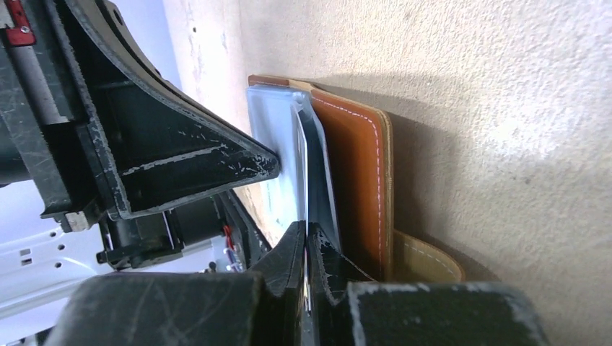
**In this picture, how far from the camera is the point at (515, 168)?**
Somewhere near 7.5 centimetres.

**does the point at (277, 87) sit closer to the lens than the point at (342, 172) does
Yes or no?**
No

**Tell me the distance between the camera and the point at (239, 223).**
Around 36.5 centimetres.

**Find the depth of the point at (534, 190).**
That's 7.2 centimetres.

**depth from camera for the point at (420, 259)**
Close to 10.8 centimetres.

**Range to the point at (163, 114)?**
It's roughly 14.9 centimetres from the lens.

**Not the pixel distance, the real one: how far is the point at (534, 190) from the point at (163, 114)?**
Estimated: 14.9 centimetres.

